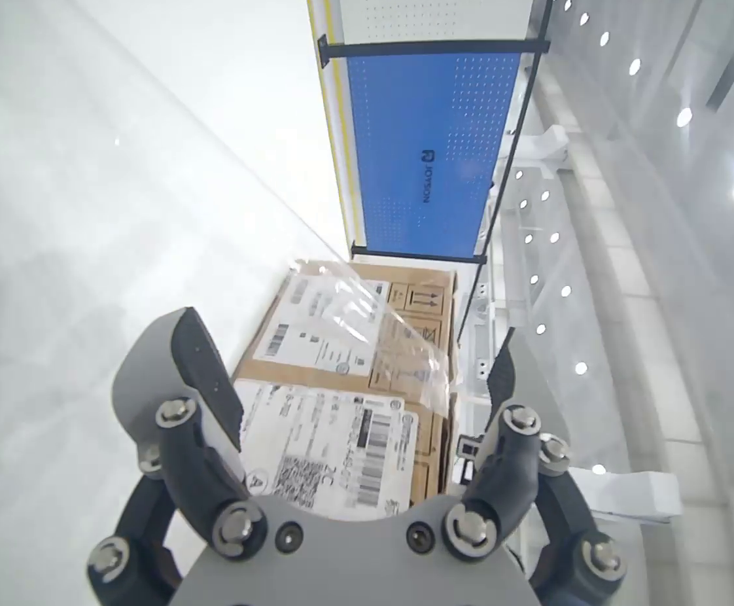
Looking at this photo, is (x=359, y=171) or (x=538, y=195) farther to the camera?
(x=538, y=195)

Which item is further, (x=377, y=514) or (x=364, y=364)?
(x=364, y=364)

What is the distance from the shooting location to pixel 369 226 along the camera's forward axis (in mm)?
2646

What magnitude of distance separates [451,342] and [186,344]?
0.202m

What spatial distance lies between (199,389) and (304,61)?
33.1 centimetres

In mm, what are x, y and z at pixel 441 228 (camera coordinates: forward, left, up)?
(2513, -591, 584)

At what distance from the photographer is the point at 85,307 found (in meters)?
0.129

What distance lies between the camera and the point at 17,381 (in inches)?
4.08

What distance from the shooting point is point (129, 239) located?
14.7 centimetres

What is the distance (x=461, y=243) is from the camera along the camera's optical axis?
8.475 ft

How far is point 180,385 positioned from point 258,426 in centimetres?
14.7

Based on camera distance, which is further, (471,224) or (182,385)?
(471,224)

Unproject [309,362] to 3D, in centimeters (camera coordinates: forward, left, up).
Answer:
(24.1, 4.5, -4.7)

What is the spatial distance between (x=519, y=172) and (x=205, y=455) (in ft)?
26.759

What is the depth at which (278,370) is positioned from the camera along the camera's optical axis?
0.782 ft

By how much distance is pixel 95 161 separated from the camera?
12.7 cm

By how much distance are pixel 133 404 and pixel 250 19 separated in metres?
0.266

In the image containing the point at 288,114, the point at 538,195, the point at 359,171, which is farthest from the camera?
the point at 538,195

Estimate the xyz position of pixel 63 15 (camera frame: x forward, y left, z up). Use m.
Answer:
(0.105, 0.116, 0.111)

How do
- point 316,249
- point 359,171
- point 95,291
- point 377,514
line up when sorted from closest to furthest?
point 95,291 → point 377,514 → point 316,249 → point 359,171

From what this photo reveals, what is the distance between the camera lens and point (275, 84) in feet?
0.837

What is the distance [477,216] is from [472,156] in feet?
1.498

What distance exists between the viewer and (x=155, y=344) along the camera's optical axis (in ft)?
0.267
